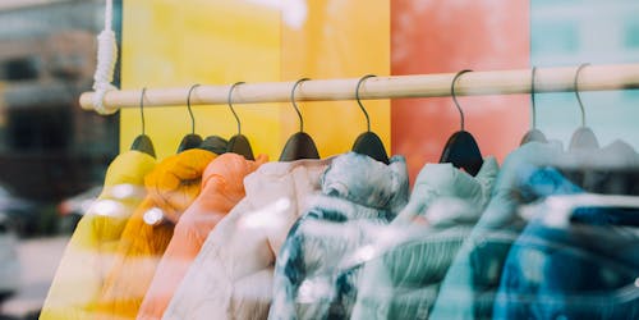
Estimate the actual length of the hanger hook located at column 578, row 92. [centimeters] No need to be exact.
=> I'd put the hanger hook located at column 578, row 92 at 12 centimeters.
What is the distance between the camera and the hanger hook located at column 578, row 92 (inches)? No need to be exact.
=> It's 101 inches away.
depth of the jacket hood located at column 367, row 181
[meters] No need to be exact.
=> The camera is 2.63 meters from the jacket hood located at column 367, row 181.
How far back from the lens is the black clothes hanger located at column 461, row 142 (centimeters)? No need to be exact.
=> 267 centimeters, roughly.
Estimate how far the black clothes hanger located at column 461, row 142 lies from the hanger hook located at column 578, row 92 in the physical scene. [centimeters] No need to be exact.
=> Estimated: 27 centimeters.
